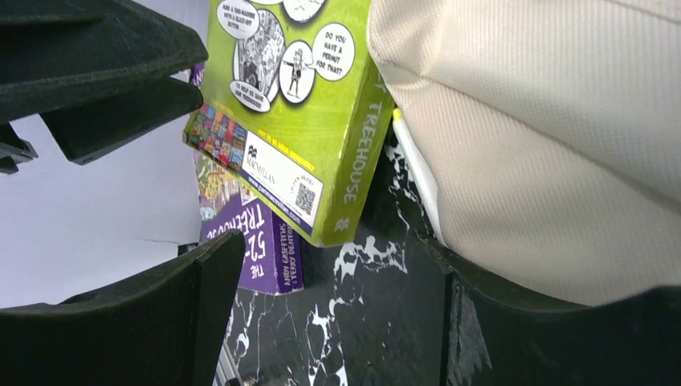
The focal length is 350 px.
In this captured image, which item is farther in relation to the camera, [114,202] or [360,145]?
[114,202]

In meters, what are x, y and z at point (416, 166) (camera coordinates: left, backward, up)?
(-0.028, -0.131, 0.011)

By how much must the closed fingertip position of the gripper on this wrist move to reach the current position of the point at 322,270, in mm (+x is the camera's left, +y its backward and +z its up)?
(4, -65, -28)

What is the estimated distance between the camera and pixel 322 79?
0.476ft

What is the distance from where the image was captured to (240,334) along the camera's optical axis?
330 millimetres

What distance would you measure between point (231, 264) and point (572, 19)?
0.413ft

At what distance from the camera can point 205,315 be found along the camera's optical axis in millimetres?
105

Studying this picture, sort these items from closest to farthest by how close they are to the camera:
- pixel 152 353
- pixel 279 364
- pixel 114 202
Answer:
1. pixel 152 353
2. pixel 279 364
3. pixel 114 202

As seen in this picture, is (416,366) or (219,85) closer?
(416,366)

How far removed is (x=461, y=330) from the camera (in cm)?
8.3

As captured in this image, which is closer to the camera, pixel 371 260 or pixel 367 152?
pixel 367 152

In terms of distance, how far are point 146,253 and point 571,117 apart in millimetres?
506

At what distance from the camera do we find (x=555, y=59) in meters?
0.081

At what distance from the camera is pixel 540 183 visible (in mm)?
90

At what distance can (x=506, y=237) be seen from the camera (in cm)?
10.3

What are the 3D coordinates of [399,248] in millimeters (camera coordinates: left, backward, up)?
(-27, -162, -24)

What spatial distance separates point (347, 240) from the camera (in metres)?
0.170

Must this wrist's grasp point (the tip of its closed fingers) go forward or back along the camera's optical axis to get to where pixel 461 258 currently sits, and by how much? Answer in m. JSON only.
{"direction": "back", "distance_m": 0.044}

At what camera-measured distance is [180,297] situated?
8.9cm

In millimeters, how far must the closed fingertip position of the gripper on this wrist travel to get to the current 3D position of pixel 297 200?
27

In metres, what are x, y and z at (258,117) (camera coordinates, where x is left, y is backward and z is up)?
(0.044, -0.184, 0.042)

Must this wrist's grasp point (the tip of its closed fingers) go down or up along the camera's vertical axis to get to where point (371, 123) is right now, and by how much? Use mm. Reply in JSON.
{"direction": "up", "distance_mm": 47}

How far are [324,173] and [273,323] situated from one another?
169 millimetres

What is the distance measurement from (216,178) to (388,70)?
0.214 meters

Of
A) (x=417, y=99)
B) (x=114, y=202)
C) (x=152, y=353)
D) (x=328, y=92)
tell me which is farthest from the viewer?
(x=114, y=202)

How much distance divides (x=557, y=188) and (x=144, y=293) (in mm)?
103

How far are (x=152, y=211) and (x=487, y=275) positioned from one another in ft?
1.460
